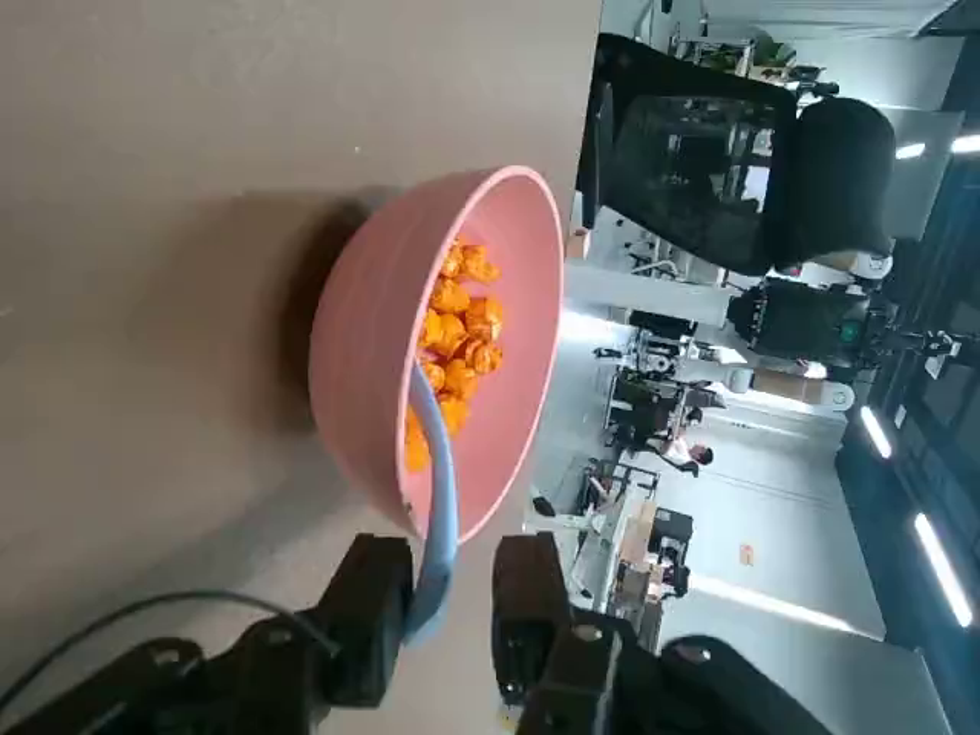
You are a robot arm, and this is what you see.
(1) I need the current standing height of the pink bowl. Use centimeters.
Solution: 5.7
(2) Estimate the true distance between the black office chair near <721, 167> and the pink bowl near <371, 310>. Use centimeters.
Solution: 117.7
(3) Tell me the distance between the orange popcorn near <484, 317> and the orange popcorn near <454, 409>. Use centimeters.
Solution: 4.2
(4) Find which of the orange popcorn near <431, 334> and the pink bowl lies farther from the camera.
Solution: orange popcorn
